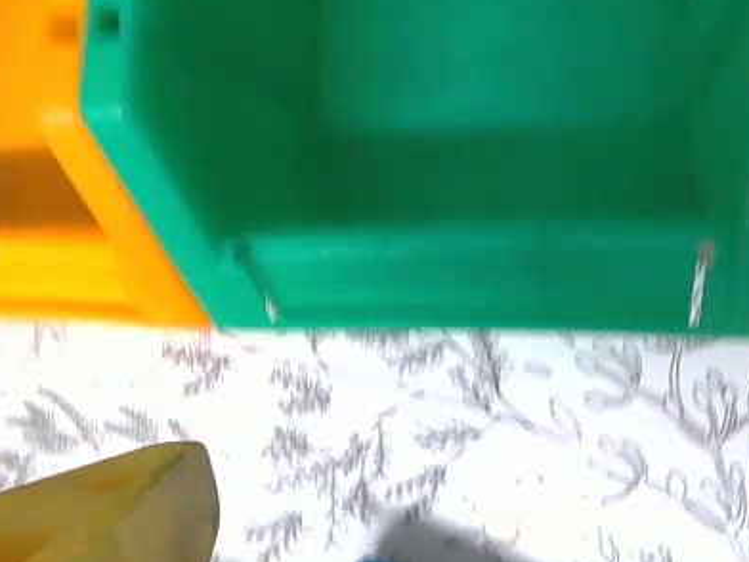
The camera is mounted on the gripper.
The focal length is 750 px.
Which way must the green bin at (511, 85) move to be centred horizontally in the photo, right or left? left
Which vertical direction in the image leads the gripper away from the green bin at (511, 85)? down
